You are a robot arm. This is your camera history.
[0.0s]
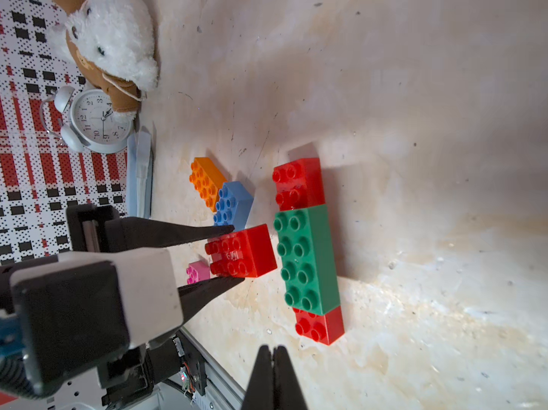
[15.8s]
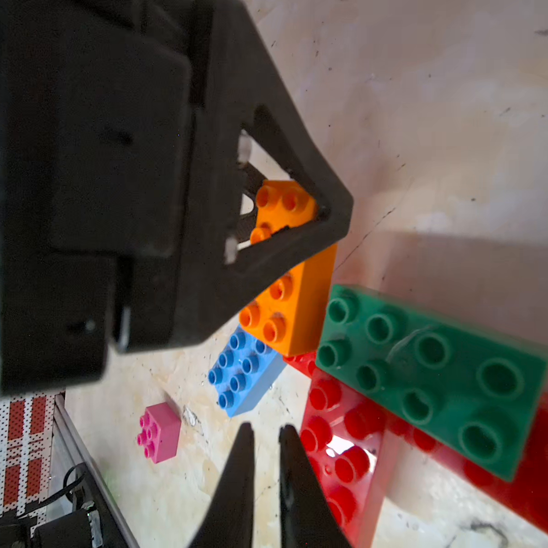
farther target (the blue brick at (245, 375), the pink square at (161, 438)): pink square
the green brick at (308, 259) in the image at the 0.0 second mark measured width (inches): 1.4
